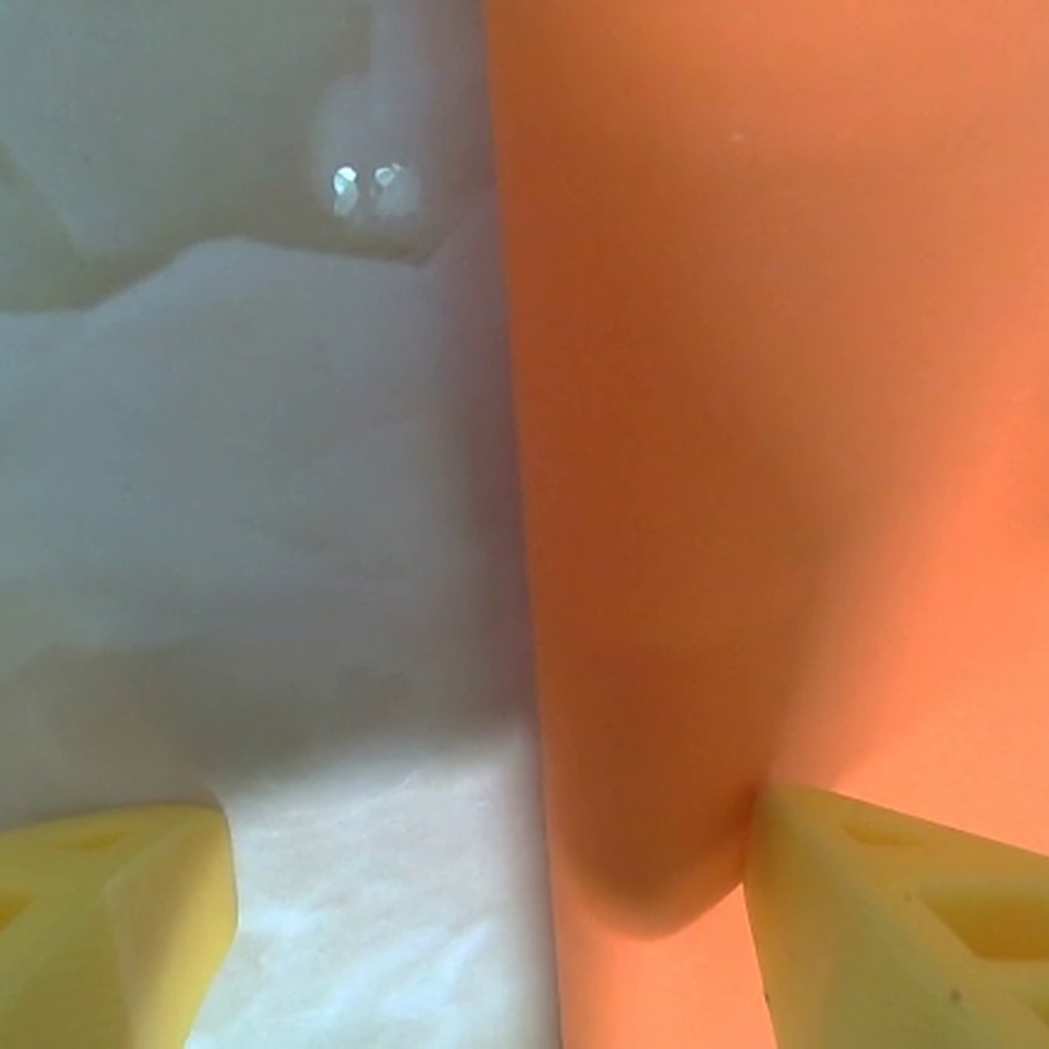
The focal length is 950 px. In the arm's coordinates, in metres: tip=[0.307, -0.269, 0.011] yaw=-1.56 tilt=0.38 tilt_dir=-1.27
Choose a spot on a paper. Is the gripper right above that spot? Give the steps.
Paper: pixel (826, 376)
Where the gripper would land: (468, 803)
Gap right in the picture ≈ 0.033 m
Gap up in the picture ≈ 0.044 m
Picture right, in the arm's axes = (cos(yaw), sin(yaw)) = (cos(-1.56), sin(-1.56)) = (0.011, -1.000)
Picture up, in the arm's axes = (-sin(yaw), cos(yaw)) = (1.000, 0.011)
Move = gap right × picture right + gap up × picture up = 0.033 × (0.011, -1.000) + 0.044 × (1.000, 0.011) = (0.044, -0.033) m
New position = tip + move = (0.307, -0.269) + (0.044, -0.033) = (0.351, -0.302) m
Distance to move = √(0.044² + (-0.033)²) = 0.055 m
Lined up (within 0.02 m)? 0.055 ≥ 0.02, so no
